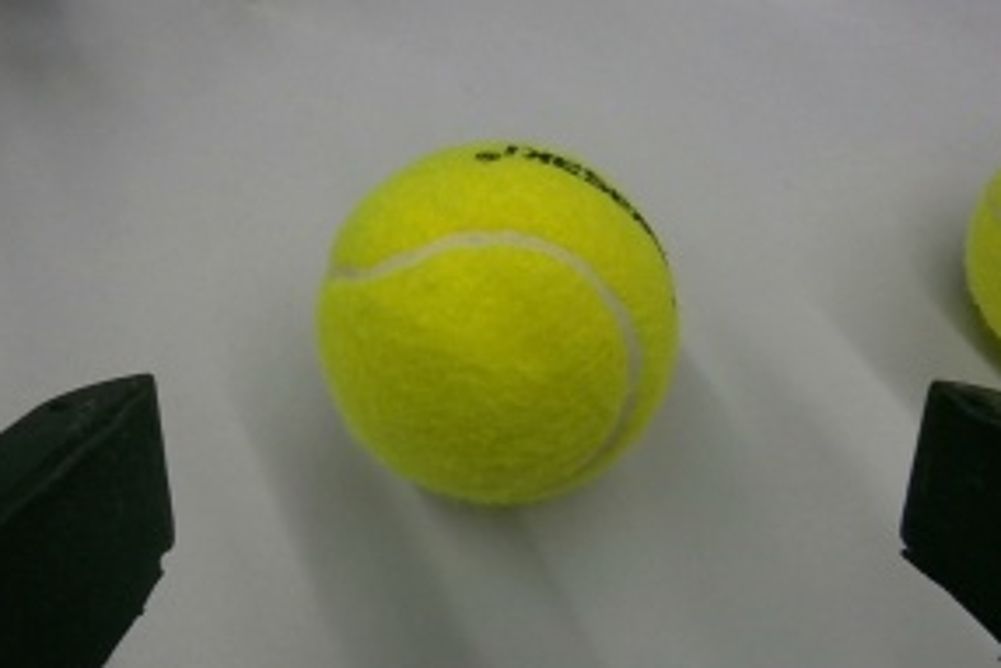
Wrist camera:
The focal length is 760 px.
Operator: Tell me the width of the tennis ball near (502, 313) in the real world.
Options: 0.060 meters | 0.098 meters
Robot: 0.060 meters
